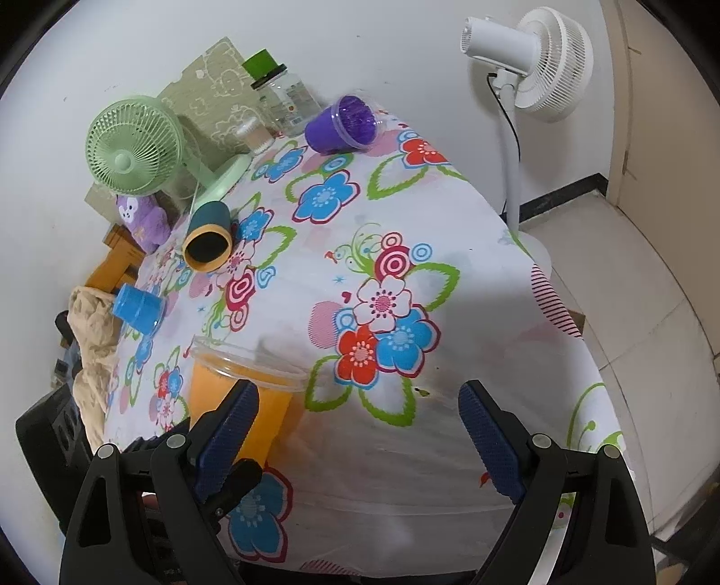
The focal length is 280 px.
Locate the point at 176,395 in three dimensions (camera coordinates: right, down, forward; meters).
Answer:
(-0.204, 0.098, 0.252)

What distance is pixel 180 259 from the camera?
432mm

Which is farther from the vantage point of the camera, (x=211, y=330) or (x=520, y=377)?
(x=211, y=330)

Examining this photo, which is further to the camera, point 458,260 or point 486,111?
point 486,111

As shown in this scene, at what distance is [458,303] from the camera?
0.520 feet

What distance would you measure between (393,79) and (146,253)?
821 mm

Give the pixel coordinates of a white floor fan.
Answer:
[540,63]

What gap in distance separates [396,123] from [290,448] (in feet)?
1.230

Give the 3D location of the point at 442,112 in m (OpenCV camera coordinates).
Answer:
(0.216, -0.500, 0.554)

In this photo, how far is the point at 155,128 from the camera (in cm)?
28.9

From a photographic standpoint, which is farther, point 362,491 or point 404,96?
point 404,96

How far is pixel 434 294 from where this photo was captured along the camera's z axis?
0.169 metres

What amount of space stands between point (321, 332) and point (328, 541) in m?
0.144

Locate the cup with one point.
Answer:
(273, 411)

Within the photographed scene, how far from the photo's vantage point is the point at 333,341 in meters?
0.188

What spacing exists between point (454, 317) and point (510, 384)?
2.03 inches

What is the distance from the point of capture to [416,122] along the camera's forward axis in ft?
1.881

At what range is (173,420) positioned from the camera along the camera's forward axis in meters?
0.236

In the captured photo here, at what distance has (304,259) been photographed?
0.242 m
